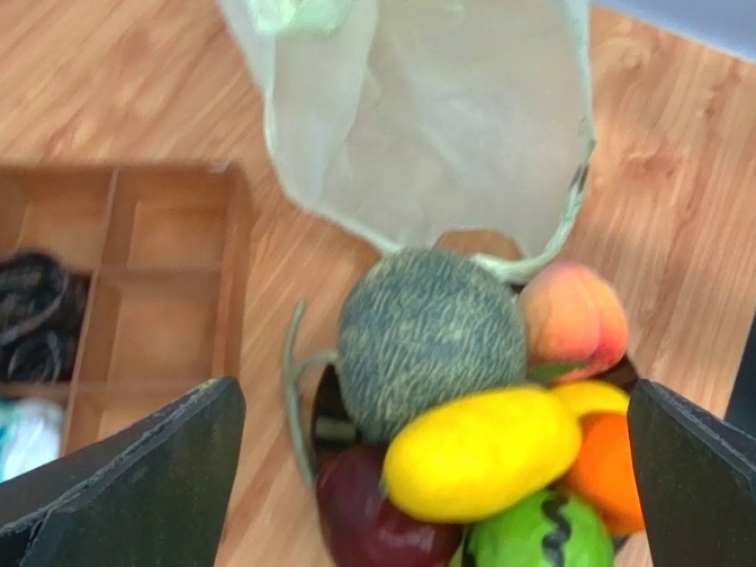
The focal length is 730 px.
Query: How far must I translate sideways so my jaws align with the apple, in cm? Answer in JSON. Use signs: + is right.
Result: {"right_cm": -3.5}
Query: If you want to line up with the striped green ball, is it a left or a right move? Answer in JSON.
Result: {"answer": "right"}
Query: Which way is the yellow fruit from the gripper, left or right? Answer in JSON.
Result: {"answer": "right"}
